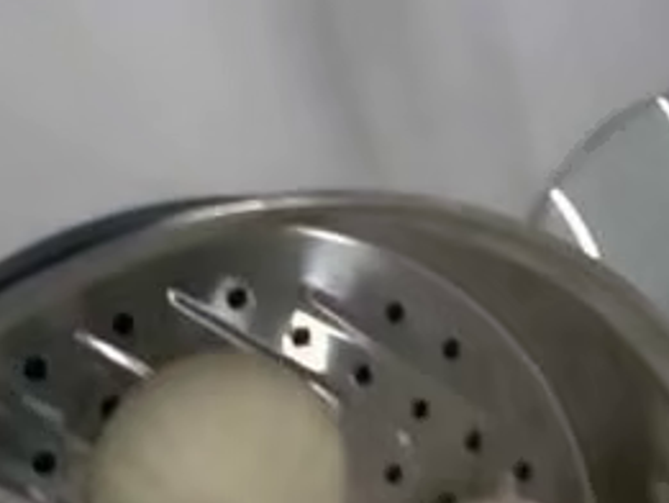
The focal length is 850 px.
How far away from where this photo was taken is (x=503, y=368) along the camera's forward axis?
0.956ft

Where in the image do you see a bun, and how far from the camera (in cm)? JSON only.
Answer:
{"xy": [221, 486], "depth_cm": 21.0}

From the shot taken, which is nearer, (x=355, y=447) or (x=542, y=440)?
(x=355, y=447)

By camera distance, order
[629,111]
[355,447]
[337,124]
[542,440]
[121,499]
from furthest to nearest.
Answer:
[629,111] → [337,124] → [542,440] → [355,447] → [121,499]

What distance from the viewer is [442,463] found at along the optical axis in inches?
11.28

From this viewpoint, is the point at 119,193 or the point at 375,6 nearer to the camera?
the point at 119,193

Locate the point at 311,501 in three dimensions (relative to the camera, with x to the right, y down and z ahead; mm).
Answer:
(-6, 66, 221)

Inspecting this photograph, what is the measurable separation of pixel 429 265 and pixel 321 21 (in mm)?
202

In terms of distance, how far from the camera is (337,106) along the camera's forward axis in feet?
1.432

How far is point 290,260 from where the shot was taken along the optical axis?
26.0 centimetres

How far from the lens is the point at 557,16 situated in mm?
492

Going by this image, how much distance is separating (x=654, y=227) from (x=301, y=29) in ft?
0.790

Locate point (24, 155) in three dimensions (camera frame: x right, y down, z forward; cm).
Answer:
(-13.9, -4.3, 37.0)

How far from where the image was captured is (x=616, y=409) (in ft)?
0.900

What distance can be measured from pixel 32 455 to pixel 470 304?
0.147 metres

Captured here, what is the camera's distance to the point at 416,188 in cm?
45.9

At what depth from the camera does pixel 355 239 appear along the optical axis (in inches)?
10.49

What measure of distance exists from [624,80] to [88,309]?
1.239 ft
